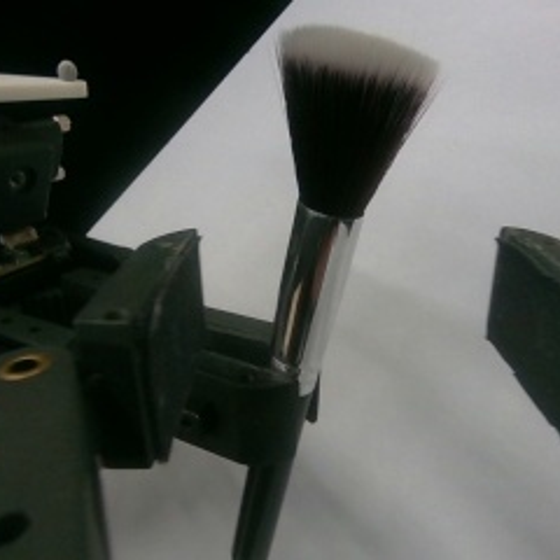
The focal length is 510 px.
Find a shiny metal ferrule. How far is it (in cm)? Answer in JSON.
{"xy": [325, 234], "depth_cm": 9.3}
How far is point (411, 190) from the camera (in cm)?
26.1
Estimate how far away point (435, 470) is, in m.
0.176
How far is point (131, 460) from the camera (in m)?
0.075
